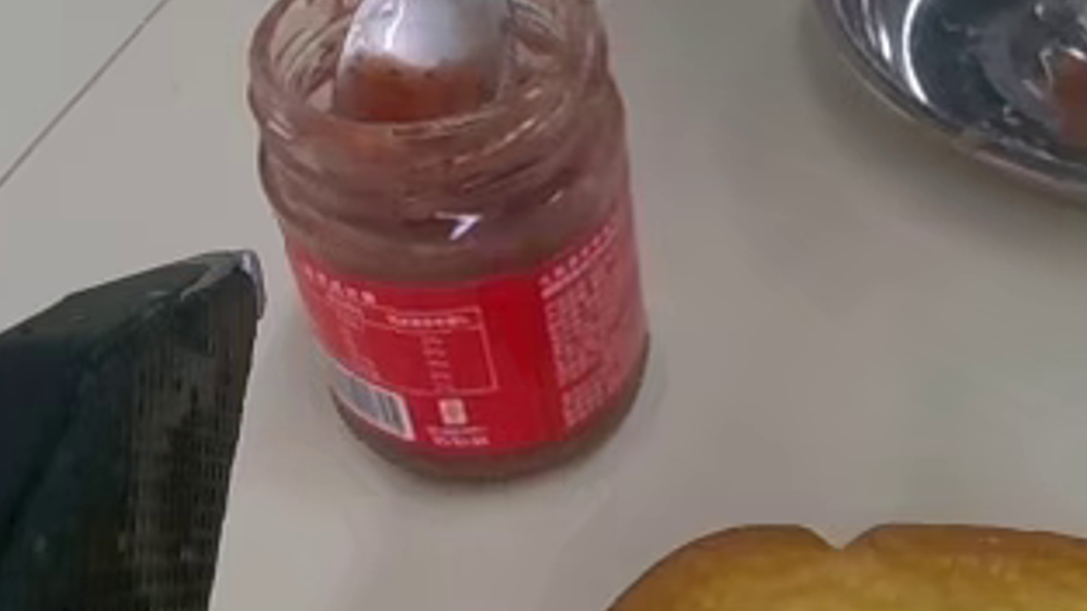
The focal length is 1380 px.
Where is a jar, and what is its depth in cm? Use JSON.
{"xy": [453, 216], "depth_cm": 20.3}
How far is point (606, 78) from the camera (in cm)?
21.4
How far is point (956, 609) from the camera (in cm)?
19.1
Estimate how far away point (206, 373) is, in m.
0.088
